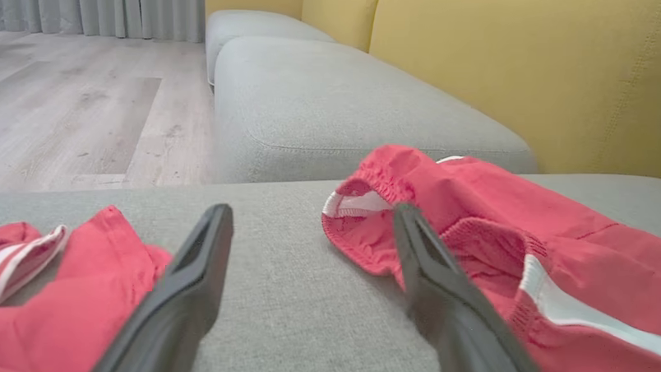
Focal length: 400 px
How far off is point (450, 14) from whoever took this picture? Answer: 109.2 cm, roughly.
Which one is farther, camera-wise: the yellow backrest at (565, 52) or point (344, 39)? Answer: point (344, 39)
distance camera point (496, 205) Answer: About 28.7 cm.
Point (287, 16) vs point (647, 156): is the first one farther from the camera? Answer: yes
